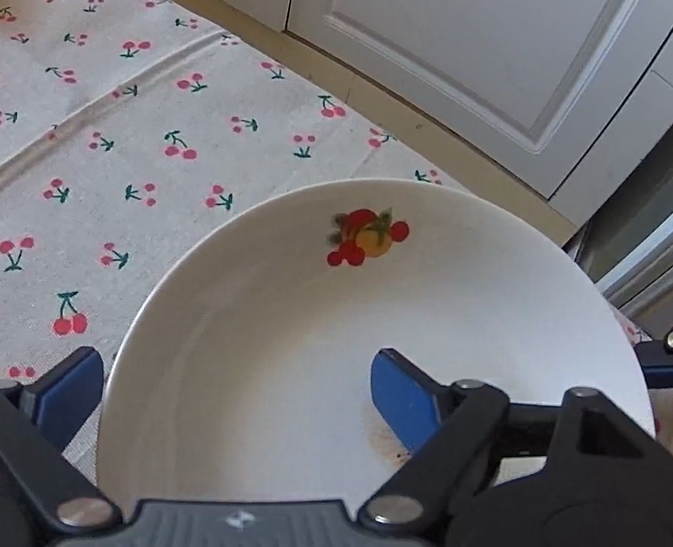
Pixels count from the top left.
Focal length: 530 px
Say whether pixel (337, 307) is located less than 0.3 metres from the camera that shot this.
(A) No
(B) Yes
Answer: B
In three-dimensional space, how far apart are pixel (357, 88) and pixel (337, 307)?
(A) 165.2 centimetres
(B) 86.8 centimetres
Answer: B
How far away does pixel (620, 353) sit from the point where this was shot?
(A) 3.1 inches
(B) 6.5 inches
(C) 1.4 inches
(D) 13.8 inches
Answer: B
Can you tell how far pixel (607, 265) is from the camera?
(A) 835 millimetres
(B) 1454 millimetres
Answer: A
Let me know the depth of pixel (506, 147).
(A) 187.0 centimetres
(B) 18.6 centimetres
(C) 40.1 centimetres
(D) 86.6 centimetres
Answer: D
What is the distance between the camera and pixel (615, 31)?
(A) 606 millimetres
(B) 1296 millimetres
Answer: A
